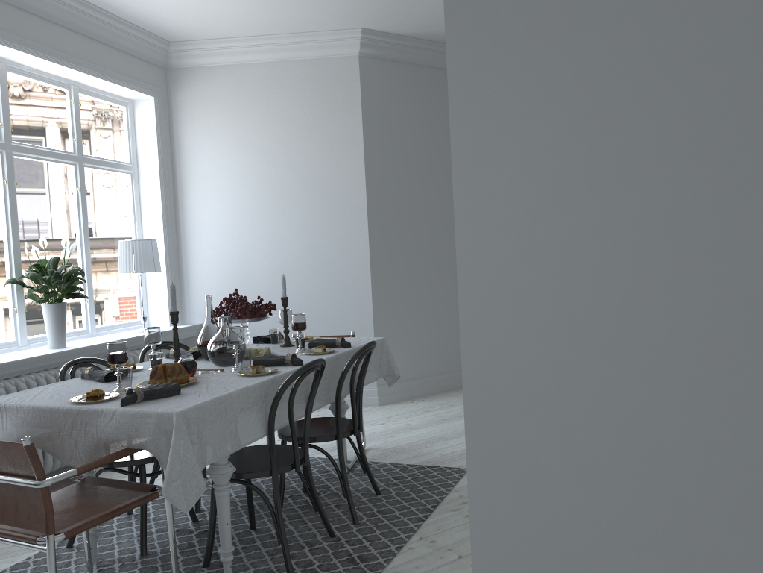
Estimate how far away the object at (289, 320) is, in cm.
416.2
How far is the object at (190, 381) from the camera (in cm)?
287.0
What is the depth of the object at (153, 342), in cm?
337.9
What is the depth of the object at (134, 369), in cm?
335.4
